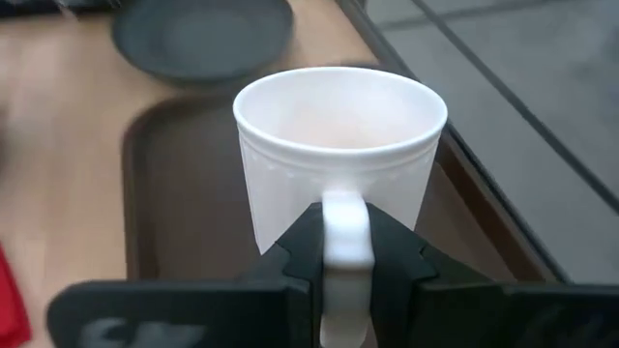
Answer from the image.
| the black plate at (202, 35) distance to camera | 18.8 inches. |
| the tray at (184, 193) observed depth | 12.9 inches. |
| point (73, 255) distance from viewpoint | 11.3 inches. |
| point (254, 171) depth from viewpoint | 5.1 inches. |
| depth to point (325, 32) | 20.0 inches. |
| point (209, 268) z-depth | 11.3 inches. |
